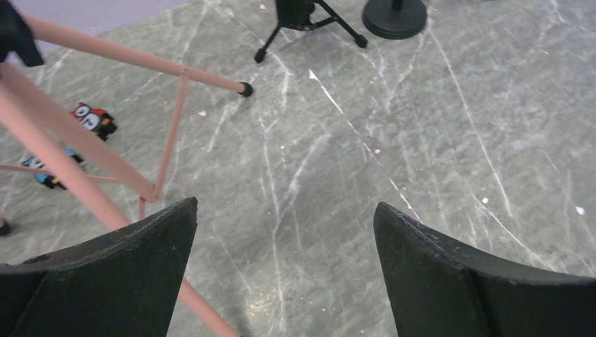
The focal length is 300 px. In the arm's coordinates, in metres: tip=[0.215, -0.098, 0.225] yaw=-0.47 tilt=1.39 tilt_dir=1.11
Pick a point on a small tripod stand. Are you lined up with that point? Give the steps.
Small tripod stand: at (336, 17)
Going straight down, the gripper lands at: (300, 279)
Gap right in the picture ≈ 0.054 m
Gap up in the picture ≈ 0.374 m
Picture right, in the arm's axes = (cos(yaw), sin(yaw)) = (cos(-0.47), sin(-0.47)) = (0.892, -0.453)
Picture up, in the arm's axes = (-sin(yaw), cos(yaw)) = (0.453, 0.892)
Move = gap right × picture right + gap up × picture up = 0.054 × (0.892, -0.453) + 0.374 × (0.453, 0.892) = (0.218, 0.309) m
Target = tip + move = (0.215, -0.098) + (0.218, 0.309) = (0.433, 0.211) m
Distance to move = √(0.218² + 0.309²) = 0.378 m
Lined up (within 0.02 m)? 0.378 ≥ 0.02, so no
